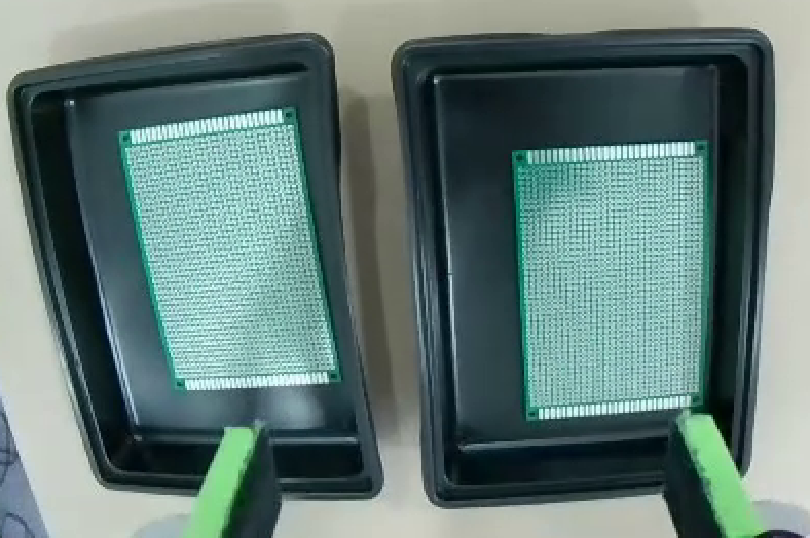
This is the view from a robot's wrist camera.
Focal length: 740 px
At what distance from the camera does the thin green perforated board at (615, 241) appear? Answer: I'd say 30.0 centimeters.
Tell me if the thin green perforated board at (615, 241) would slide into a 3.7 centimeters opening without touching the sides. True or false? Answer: false
